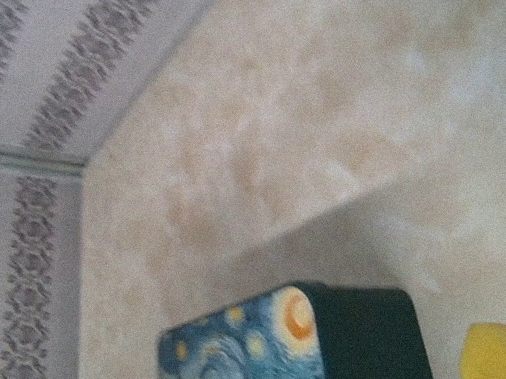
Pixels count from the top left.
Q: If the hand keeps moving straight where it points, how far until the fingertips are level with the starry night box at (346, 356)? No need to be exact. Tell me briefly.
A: Approx. 88 millimeters.
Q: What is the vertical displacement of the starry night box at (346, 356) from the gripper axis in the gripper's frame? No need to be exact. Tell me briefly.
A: 99 millimeters down in the tool frame.
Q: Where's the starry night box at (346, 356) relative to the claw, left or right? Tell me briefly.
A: Should be right.
